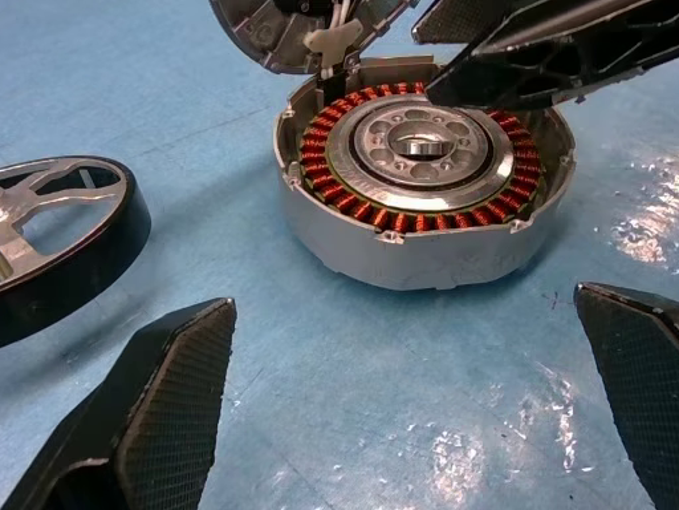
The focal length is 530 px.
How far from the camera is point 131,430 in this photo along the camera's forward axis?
65 millimetres

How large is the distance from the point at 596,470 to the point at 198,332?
105mm

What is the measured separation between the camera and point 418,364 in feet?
0.485

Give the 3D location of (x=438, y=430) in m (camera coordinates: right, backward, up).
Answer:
(0.026, -0.135, -0.046)

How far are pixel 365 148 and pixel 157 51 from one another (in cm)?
15.8

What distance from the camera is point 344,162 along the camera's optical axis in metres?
0.158

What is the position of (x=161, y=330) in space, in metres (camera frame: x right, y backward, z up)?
(-0.028, -0.083, -0.012)

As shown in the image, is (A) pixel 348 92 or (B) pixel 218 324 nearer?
(B) pixel 218 324

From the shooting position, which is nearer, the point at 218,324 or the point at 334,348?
the point at 218,324

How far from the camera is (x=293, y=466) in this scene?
0.131 metres

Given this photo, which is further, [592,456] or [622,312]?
[592,456]

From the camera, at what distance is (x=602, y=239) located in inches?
6.99

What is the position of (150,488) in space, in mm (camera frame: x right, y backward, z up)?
(-24, -68, -30)

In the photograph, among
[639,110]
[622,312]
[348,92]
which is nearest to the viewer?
[622,312]

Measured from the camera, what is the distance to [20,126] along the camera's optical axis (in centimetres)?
22.2

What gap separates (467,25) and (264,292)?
0.105 meters

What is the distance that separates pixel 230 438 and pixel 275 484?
0.017 meters

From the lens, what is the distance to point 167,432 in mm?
74

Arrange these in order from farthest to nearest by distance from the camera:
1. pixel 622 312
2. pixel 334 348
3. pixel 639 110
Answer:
pixel 639 110 → pixel 334 348 → pixel 622 312

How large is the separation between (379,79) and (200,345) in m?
0.140

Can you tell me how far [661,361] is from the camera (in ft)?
0.251

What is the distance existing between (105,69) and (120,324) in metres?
0.151

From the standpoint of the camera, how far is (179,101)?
9.13 inches
